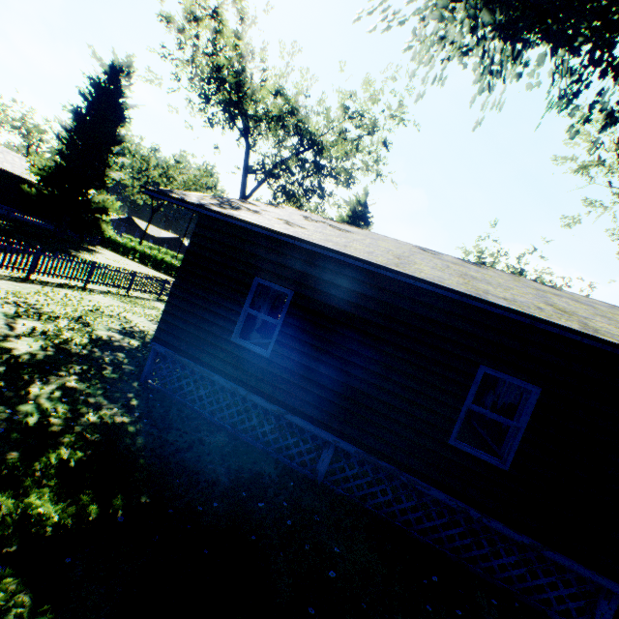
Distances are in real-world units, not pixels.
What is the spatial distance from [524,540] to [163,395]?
780cm

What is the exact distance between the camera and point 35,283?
41.7 feet

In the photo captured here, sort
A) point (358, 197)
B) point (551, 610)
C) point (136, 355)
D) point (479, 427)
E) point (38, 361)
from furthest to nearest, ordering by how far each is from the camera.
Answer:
point (358, 197)
point (479, 427)
point (136, 355)
point (38, 361)
point (551, 610)

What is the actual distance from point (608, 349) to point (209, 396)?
8.37m

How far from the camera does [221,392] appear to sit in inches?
288

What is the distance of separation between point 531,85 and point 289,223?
9.99m

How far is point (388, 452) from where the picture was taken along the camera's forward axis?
20.0 feet

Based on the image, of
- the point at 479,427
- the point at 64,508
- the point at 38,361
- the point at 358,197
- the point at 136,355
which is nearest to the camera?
the point at 64,508

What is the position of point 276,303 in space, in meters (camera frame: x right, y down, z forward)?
(-1.48, -0.28, 13.70)

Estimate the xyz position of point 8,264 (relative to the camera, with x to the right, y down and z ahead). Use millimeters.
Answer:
(-12077, -1803, 12406)

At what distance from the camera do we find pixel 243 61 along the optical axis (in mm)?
18250

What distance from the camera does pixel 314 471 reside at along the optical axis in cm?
672

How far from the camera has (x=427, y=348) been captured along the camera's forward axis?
6055 millimetres

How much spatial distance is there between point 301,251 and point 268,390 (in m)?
3.18

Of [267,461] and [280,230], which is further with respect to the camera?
[267,461]

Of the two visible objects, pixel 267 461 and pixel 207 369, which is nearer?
pixel 267 461

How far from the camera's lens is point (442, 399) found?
5.91 metres

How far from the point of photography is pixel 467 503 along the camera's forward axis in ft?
18.5

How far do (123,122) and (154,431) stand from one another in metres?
39.3

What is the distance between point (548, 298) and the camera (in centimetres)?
687

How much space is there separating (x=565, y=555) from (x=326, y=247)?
6575 millimetres

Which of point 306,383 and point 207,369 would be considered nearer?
point 306,383

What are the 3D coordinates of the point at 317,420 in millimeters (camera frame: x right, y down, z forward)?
(174, 2340, 6539)
